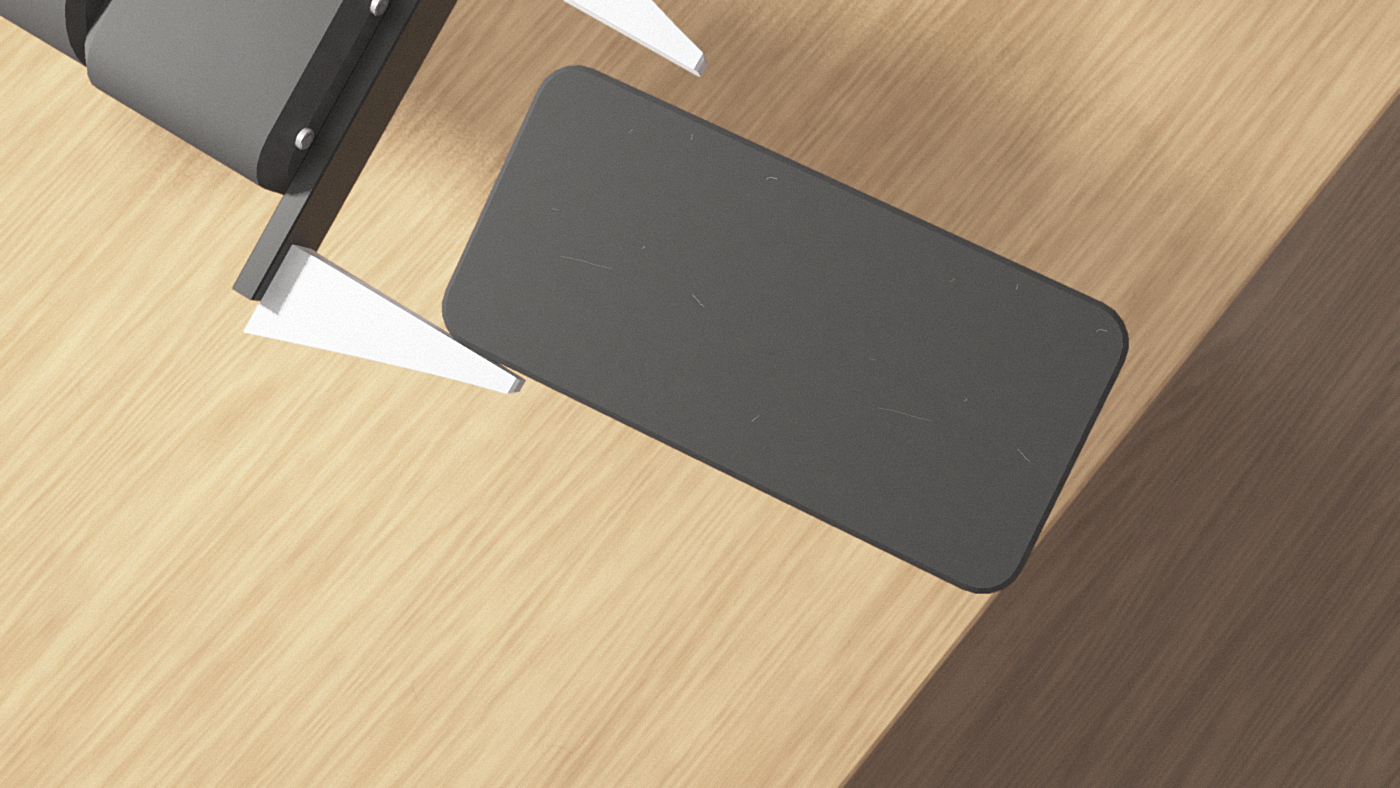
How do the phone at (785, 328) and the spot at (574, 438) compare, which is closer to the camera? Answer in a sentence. Between the spot at (574, 438) and the phone at (785, 328), the nearer to the camera turns out to be the phone at (785, 328).
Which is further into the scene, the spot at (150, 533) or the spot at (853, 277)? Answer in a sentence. Between the spot at (150, 533) and the spot at (853, 277), the object deeper in the scene is the spot at (150, 533).
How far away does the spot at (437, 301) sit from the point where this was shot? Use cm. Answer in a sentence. Relative to the camera, the spot at (437, 301) sits at a depth of 67.2 centimeters.
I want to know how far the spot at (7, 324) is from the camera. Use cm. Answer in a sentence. Looking through the camera, the spot at (7, 324) is about 67.2 centimeters away.
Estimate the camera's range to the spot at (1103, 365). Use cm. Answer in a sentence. From where the picture was taken, the spot at (1103, 365) is about 32.3 centimeters away.
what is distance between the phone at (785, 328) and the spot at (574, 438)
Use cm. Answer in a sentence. Taking depth into account, the phone at (785, 328) and the spot at (574, 438) are 33.6 centimeters apart.
